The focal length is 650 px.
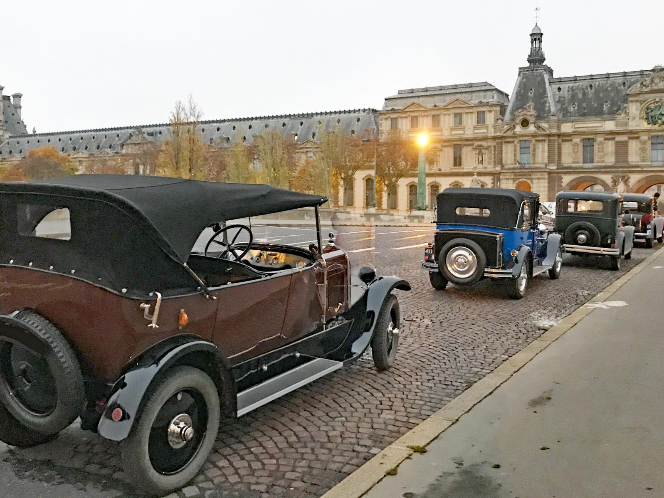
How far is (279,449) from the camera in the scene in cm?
469

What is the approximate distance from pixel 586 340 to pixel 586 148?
69.0m

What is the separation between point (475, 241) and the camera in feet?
39.5

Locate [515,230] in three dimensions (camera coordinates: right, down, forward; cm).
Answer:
(339, -35, 1195)

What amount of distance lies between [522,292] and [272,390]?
26.2 ft

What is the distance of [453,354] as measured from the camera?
296 inches

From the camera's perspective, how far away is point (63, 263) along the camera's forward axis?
423 cm

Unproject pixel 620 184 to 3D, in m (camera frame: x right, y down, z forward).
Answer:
(30.96, -6.93, 69.06)

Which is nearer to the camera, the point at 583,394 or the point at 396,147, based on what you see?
the point at 583,394

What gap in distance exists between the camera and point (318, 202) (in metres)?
5.85

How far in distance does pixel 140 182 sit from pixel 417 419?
2.87 metres

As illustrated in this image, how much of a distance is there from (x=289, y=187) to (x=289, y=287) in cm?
6260

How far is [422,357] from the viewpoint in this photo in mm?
7361

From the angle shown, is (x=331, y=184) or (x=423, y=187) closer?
(x=423, y=187)

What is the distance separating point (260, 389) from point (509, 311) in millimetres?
6583

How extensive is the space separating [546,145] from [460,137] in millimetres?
10230

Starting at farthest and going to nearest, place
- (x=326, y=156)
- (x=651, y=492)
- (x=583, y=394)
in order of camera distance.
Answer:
1. (x=326, y=156)
2. (x=583, y=394)
3. (x=651, y=492)

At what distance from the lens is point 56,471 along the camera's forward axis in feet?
13.9

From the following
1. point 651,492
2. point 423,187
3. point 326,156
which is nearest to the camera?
point 651,492

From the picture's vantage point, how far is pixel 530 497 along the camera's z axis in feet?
12.6

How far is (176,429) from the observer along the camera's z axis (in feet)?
13.4

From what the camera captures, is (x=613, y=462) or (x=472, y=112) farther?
(x=472, y=112)

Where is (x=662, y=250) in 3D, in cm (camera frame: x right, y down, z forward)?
(1188, 5, 2317)
